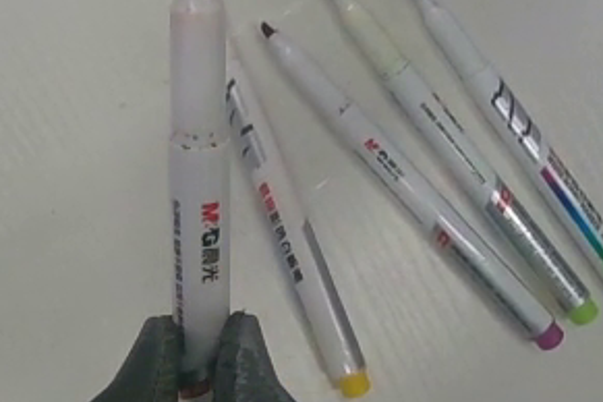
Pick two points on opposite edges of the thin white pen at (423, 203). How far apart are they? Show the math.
True span ≈ 13.0 cm
Endpoints: (262, 31), (555, 344)
Apparent span = √((555 − 262)² + (344 − 31)²) = 429 px
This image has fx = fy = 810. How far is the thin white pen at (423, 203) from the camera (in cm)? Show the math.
Distance = focal length × true span / apparent span = 810 × 13.0 / 429 = 24.5 cm
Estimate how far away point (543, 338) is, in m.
0.247
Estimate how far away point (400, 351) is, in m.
0.242
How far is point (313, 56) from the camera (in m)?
0.232
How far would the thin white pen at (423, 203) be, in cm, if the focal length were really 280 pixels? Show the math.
Distance = focal length × true span / apparent span = 280 × 13.0 / 429 = 8.5 cm
